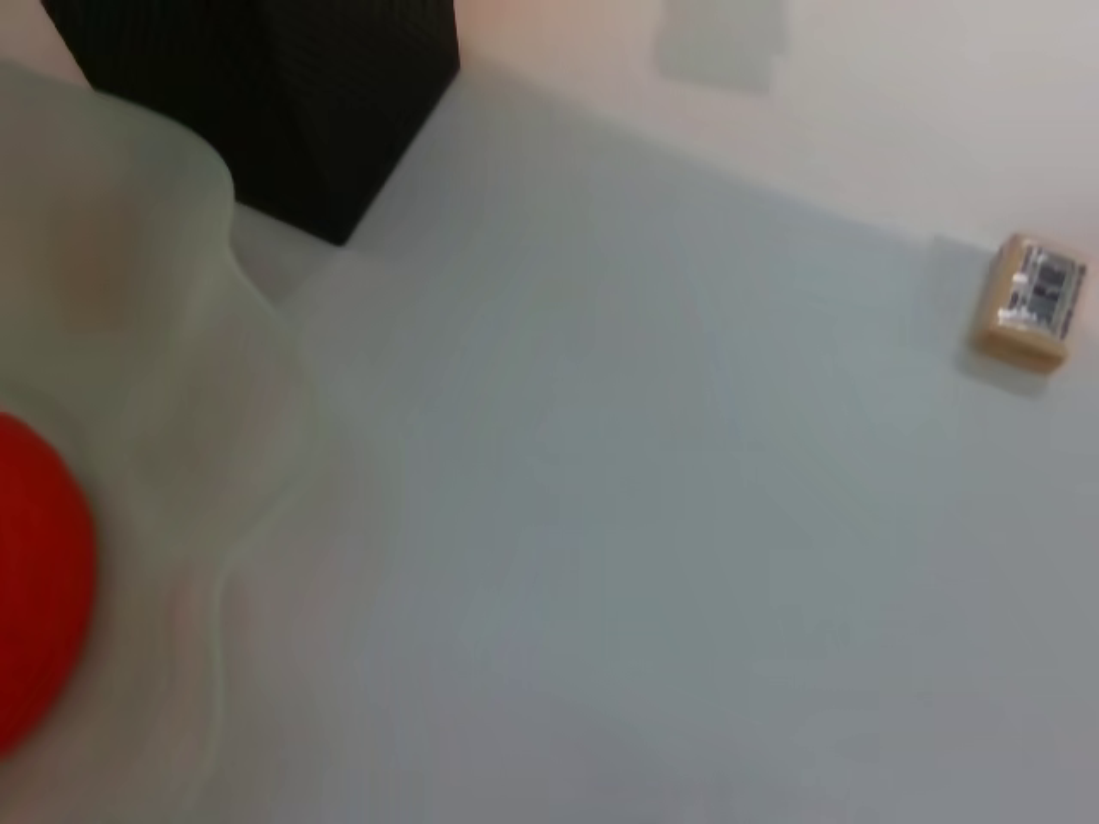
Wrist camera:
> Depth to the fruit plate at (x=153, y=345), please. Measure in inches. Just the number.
10.7
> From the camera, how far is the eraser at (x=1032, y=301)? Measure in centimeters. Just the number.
27.8
